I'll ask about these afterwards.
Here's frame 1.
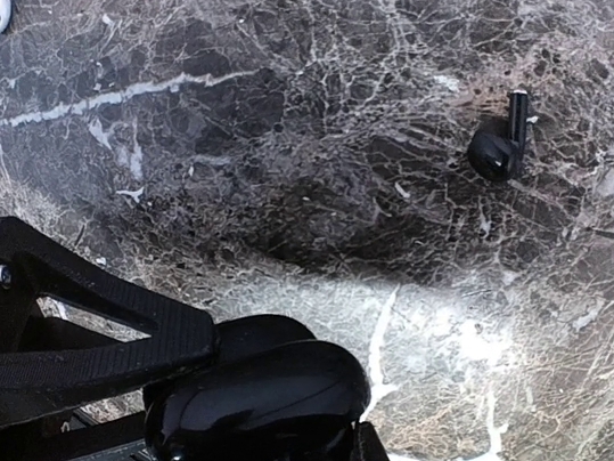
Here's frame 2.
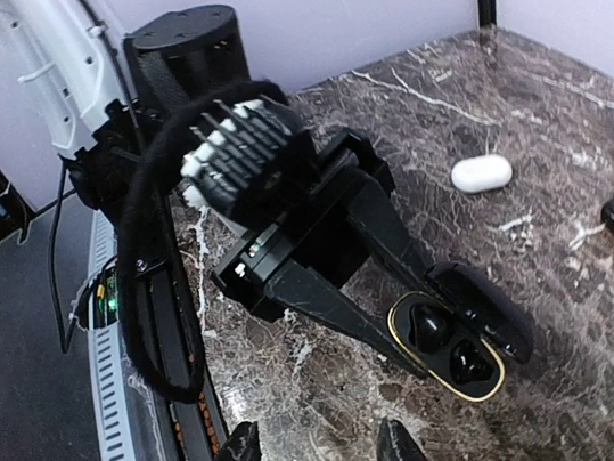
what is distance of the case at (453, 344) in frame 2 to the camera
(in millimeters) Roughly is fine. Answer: 135
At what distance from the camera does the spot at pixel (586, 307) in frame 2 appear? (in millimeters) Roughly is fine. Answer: 264
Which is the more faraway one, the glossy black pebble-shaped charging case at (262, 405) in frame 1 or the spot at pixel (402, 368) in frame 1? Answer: spot at pixel (402, 368) in frame 1
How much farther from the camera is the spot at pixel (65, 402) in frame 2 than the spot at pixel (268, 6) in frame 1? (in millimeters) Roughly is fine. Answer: 193
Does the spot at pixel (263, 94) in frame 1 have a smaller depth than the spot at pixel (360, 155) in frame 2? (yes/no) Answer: Yes
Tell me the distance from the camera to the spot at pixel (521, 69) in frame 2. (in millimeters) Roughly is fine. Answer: 533
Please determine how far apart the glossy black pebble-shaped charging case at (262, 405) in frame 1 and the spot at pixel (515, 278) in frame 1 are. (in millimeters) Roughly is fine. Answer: 100
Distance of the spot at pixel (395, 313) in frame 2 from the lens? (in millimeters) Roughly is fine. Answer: 144
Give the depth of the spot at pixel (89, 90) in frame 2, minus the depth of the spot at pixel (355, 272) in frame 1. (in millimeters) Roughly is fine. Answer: 88
